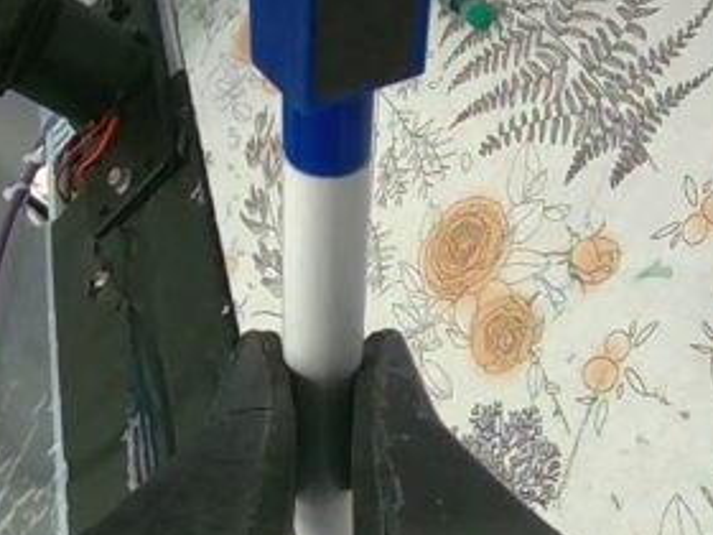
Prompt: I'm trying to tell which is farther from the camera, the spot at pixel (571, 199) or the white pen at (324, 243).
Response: The spot at pixel (571, 199).

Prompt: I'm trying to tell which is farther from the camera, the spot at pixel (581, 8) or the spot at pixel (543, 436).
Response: The spot at pixel (581, 8).

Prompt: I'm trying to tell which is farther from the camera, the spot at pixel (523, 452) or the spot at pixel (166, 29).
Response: The spot at pixel (166, 29).

